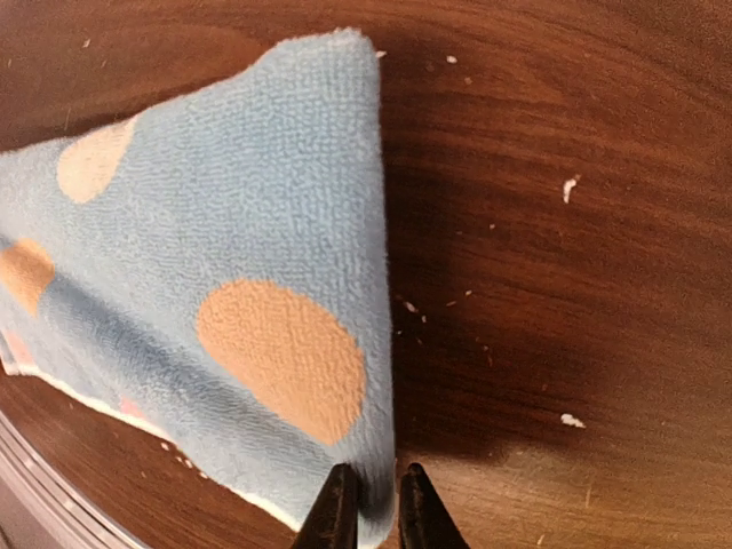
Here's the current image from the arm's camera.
Input: between the surface at x=498, y=415 and the surface at x=336, y=168 which is further from camera
Output: The surface at x=498, y=415.
Input: between the surface at x=279, y=281 and the surface at x=428, y=437 which is further from camera
Output: The surface at x=428, y=437.
Input: Distance of the surface at x=462, y=396 from the lens, in centimeters? A rough figure will do. Write numbers in words.
Output: Eleven centimetres.
Input: Tell me the distance from the viewpoint to the surface at x=415, y=101. Give it in centimeters. A rough figure will do. Write numbers in words.
Output: Ten centimetres.
Input: Tell me if the surface at x=450, y=143 is nearer to the camera than 20 centimetres. True or false?
Output: True.
Input: Kindly provide the distance between the surface at x=462, y=396 and the surface at x=415, y=101. Give it in centimeters. A rough figure will do. Write numbers in words.
Output: Nine centimetres.
Input: How much is the distance from the surface at x=336, y=168 to the surface at x=498, y=415, in centimeters? A rough figure will do. Write numbers in words.
Output: Eight centimetres.
